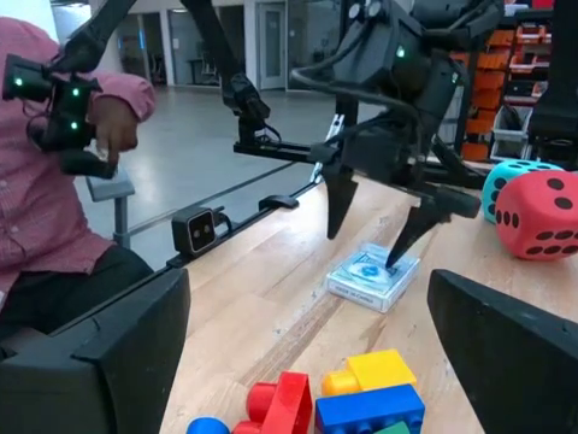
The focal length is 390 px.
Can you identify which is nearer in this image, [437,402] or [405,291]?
[437,402]

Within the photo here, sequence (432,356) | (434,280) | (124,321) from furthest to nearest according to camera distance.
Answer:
(432,356)
(434,280)
(124,321)

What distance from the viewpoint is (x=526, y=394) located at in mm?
72

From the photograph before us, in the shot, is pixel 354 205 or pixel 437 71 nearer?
pixel 437 71

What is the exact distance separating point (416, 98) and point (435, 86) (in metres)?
0.020

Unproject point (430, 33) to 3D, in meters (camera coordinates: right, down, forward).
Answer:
(0.123, -0.160, 0.344)

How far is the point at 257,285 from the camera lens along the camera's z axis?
1.342ft

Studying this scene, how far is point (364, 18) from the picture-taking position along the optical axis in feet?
1.090

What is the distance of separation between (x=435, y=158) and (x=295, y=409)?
0.698 m

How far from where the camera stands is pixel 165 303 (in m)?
0.086

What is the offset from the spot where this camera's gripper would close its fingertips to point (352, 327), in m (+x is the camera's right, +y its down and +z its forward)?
(0.050, 0.080, 0.241)

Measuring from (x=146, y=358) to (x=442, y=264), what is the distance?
1.416ft

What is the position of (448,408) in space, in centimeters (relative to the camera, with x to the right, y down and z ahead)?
(11.0, 13.2, 27.2)

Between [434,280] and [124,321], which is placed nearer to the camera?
[124,321]

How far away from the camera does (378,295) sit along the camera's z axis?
367 millimetres

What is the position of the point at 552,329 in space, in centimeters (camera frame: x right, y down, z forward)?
(4.7, 2.0, 7.1)

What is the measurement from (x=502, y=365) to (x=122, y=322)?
7.5 centimetres

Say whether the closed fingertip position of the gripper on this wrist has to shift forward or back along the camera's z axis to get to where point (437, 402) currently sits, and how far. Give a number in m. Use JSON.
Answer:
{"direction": "forward", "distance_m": 0.167}

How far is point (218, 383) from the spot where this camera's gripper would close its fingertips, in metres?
0.216

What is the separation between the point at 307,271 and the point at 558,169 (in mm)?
314

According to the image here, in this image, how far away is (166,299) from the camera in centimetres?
8.7

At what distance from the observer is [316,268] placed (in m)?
0.442

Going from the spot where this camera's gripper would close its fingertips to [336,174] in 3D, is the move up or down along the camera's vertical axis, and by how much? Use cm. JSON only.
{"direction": "up", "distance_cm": 6.4}

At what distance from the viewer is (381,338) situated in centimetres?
33.8

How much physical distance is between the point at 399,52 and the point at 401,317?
23.2 cm

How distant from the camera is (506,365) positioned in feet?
0.254

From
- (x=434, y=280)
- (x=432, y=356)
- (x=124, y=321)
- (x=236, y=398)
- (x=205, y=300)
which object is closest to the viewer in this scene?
(x=124, y=321)
